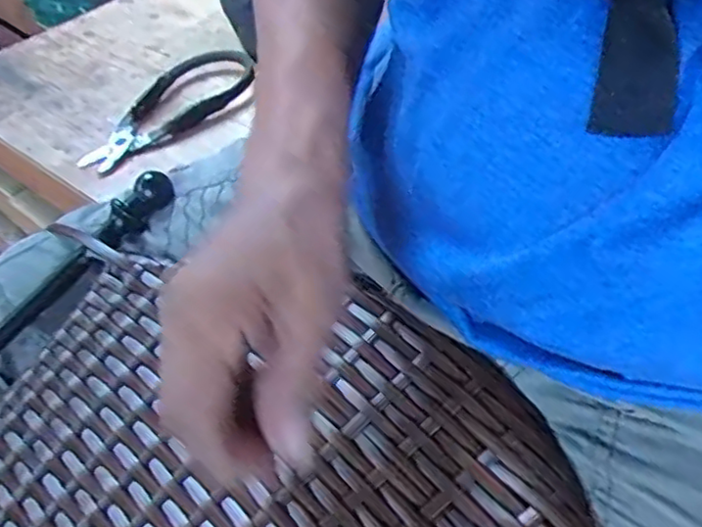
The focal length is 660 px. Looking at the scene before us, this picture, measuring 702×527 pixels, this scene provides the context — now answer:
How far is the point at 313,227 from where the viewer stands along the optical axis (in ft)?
0.791

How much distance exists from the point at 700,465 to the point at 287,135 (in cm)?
20.8

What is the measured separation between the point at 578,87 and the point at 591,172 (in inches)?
1.11

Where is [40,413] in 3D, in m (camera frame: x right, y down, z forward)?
(-0.167, 0.081, 0.356)

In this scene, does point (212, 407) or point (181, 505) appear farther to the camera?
point (181, 505)

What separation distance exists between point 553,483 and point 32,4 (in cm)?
114.3

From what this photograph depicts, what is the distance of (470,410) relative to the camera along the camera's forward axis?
1.003ft

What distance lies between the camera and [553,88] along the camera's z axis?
22.0cm

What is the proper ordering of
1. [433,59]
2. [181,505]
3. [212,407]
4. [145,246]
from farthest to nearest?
[145,246] > [181,505] > [433,59] > [212,407]

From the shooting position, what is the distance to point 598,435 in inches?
11.09

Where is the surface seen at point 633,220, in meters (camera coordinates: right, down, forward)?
(0.091, -0.014, 0.212)

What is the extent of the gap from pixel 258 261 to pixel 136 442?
0.158m

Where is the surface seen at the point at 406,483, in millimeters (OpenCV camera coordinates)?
(25, 98, 293)

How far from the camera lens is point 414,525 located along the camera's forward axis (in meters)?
0.281

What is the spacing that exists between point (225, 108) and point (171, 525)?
0.481 m

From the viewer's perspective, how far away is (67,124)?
2.340 feet

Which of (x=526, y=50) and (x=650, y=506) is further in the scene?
(x=650, y=506)

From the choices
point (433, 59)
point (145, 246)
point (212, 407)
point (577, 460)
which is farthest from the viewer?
point (145, 246)

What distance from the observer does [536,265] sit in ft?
0.774

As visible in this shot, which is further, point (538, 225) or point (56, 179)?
point (56, 179)

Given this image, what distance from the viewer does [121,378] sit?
1.175 feet

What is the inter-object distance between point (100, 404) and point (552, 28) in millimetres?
286

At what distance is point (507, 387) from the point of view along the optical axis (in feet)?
1.008
